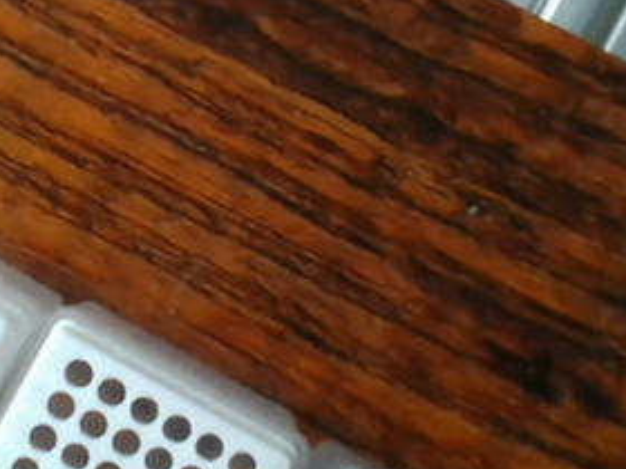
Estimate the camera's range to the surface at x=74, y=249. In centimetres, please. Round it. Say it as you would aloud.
thirty-three centimetres
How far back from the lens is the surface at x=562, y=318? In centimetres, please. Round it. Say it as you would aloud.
thirty-four centimetres
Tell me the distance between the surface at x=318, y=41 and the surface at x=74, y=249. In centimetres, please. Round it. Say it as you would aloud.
eleven centimetres
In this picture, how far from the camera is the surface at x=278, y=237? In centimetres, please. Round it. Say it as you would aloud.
thirty-three centimetres
